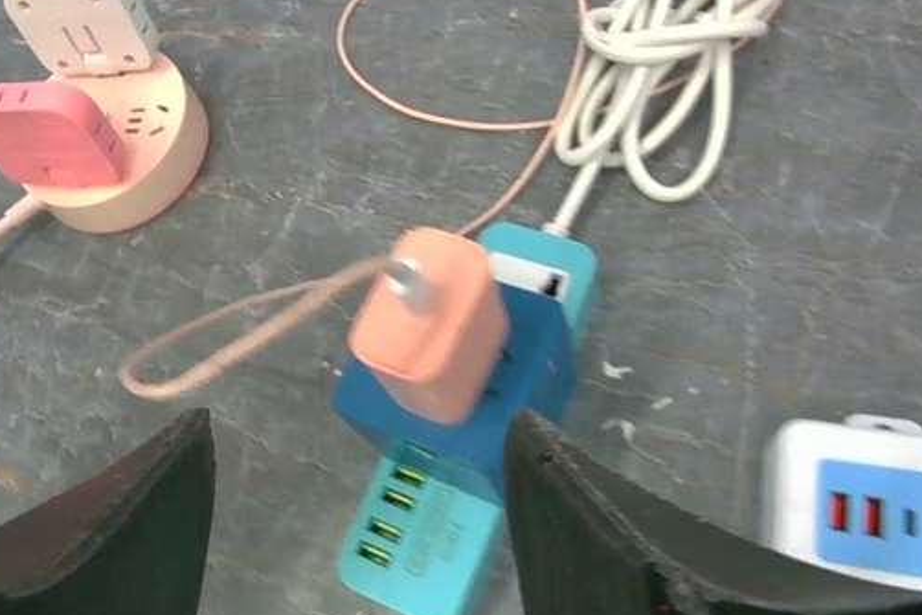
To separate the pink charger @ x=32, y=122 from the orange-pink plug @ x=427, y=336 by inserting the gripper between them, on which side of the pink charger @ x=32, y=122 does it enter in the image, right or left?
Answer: right
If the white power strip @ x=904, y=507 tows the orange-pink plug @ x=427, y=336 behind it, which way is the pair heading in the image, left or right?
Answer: right
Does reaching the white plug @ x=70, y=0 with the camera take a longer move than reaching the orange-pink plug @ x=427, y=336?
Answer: yes
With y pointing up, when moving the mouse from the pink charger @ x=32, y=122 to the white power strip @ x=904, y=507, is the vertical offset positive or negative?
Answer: negative
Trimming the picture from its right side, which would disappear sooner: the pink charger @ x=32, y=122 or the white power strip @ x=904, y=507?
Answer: the white power strip
